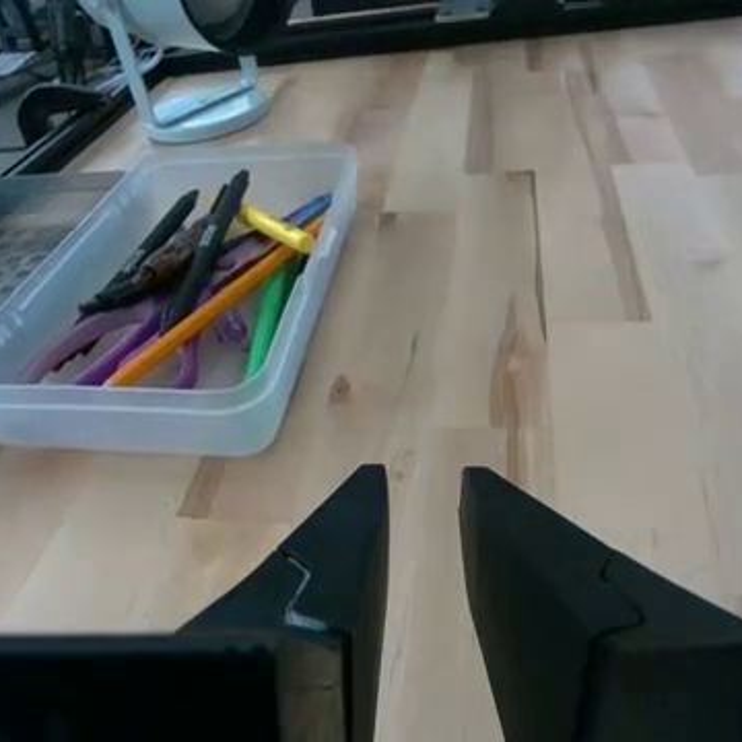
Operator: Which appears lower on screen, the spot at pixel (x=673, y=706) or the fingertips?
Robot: In the 2D image, the spot at pixel (x=673, y=706) appears lower than the fingertips.
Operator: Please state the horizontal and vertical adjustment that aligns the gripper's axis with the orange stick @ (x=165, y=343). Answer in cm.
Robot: To center the orange stick @ (x=165, y=343) on the tool axis, the gripper moves 9.5 centimetres left and 2.9 centimetres down.
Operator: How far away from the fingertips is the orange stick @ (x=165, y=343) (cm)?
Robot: About 20.4 centimetres from the orange stick @ (x=165, y=343).
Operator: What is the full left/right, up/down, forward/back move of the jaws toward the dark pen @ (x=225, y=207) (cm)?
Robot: That's 8.1 centimetres left, 2.0 centimetres up and 25.5 centimetres forward.
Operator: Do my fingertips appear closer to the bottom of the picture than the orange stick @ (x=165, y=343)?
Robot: Yes.
